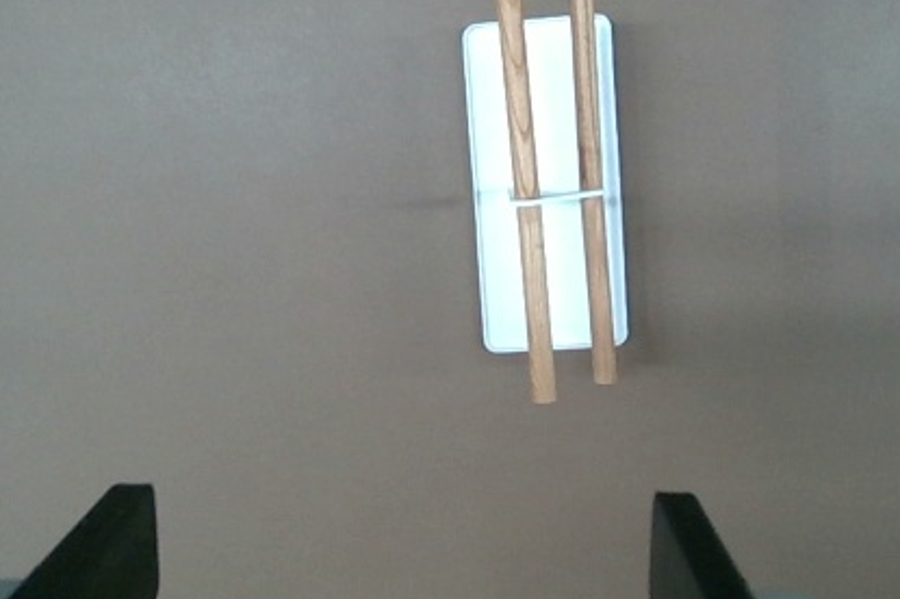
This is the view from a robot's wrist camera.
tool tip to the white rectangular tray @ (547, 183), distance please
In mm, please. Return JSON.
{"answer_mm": 390}
